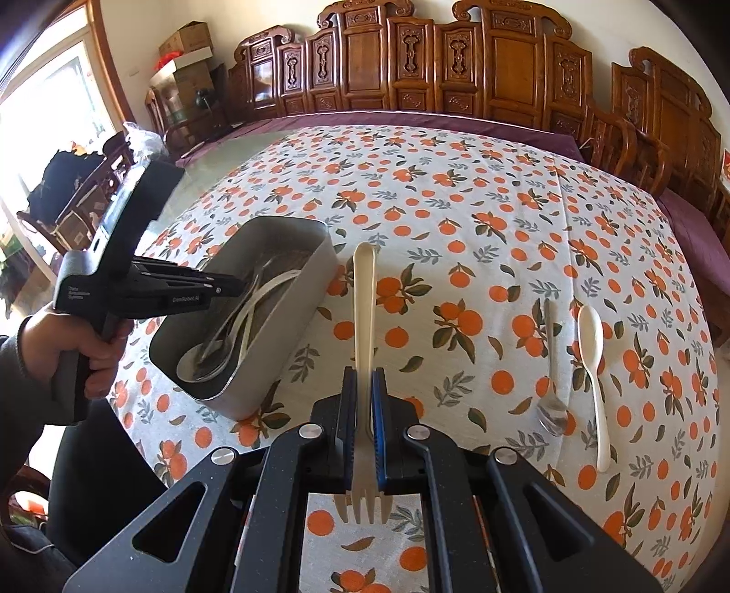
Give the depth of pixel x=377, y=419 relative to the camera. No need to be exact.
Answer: 0.09 metres
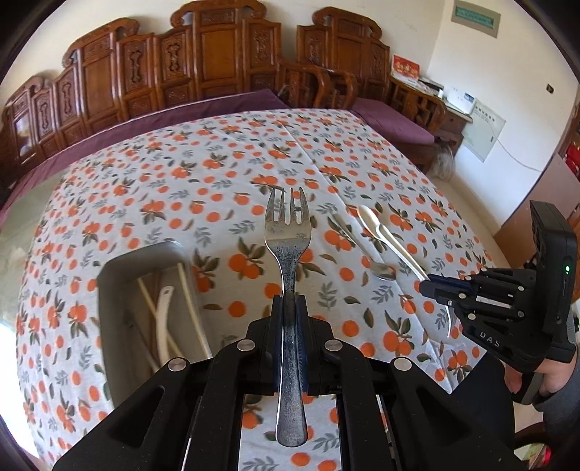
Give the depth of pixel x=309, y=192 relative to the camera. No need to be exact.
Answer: 0.39 metres
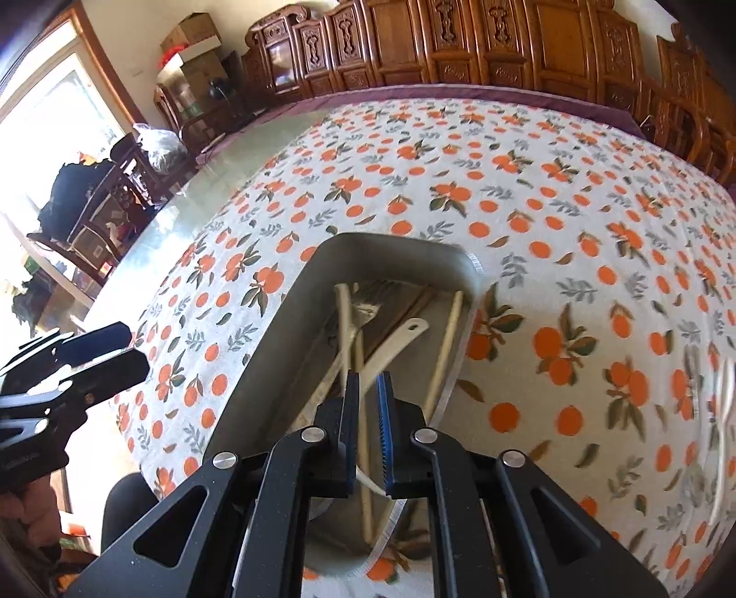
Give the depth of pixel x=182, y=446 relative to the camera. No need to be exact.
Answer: 0.21 metres
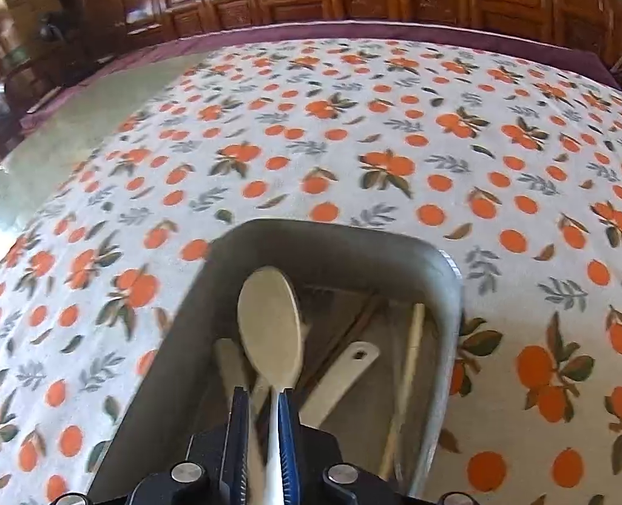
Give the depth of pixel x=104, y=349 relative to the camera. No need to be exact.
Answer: 0.22 metres
